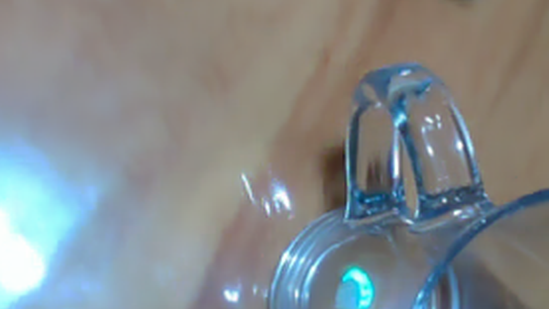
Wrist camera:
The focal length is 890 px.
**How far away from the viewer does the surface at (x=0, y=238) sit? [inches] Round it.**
13 in.

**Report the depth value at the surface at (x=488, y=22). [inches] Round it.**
16 in.

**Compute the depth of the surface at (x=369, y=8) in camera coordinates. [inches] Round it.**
15 in.

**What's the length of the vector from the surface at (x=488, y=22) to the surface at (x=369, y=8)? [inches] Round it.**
2 in.

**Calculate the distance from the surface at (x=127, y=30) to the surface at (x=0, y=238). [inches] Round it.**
4 in.

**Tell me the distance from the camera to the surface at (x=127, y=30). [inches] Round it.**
14 in.

